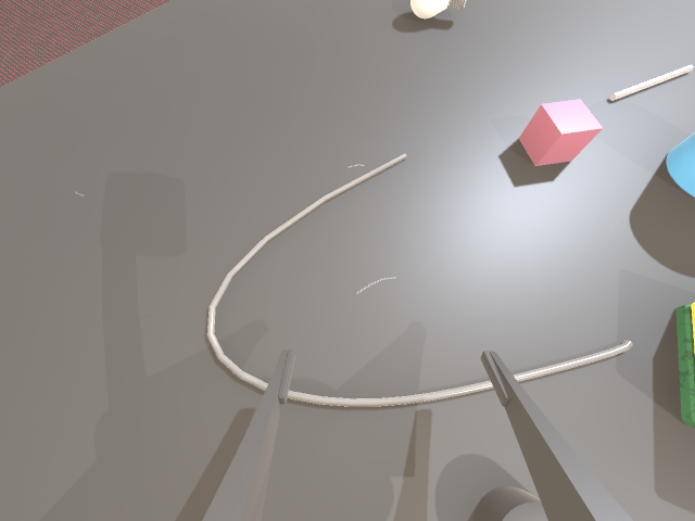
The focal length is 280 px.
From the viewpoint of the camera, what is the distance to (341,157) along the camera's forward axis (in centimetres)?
18.7

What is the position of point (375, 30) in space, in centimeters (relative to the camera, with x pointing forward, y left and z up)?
(24.9, -2.4, 20.1)

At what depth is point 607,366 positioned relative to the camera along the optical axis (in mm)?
132

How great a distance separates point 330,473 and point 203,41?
323mm

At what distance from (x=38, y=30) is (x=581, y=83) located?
2611mm

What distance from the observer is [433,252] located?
158 mm

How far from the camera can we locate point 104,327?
0.464 feet

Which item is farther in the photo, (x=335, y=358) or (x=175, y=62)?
(x=175, y=62)

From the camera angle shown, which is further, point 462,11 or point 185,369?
point 462,11

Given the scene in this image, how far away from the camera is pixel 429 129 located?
0.649ft

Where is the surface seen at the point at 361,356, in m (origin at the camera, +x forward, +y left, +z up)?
(0.135, -0.006, -0.045)

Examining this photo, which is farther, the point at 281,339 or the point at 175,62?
the point at 175,62

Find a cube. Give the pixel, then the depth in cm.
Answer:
(558,131), 16.2 cm

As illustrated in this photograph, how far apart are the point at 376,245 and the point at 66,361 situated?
161 millimetres

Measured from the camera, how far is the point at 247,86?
218mm

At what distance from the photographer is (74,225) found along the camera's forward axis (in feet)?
0.546

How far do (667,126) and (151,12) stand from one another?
0.431 meters

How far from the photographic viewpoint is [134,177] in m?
0.181
